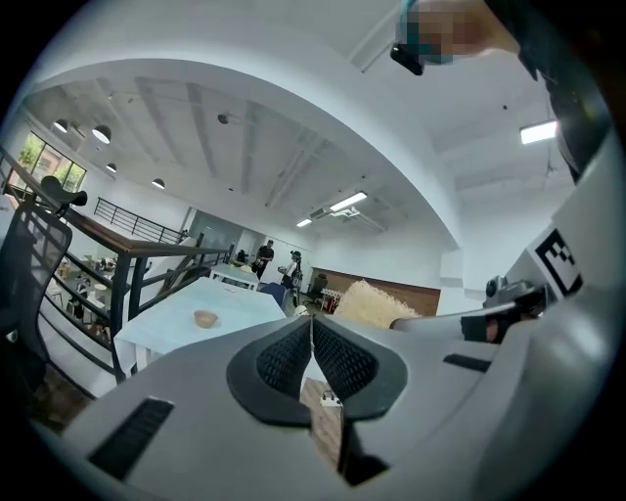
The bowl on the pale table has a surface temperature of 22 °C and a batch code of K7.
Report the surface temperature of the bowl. The bowl's surface temperature is 22 °C.
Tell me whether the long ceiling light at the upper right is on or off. On
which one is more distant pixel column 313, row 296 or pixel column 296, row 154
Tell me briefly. The more distant is pixel column 313, row 296.
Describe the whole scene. A fisheye view looks past a gripper with dark, textured fingers into a large white room with a high ceiling and lit lamps. A pale table with a small tan bowl stands beside a dark railing on the left, and people are visible in the background. Part of someone's arm and hand shows at the top right, and a black-and-white marker is on the right.
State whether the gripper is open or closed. Closed, or nearly closed
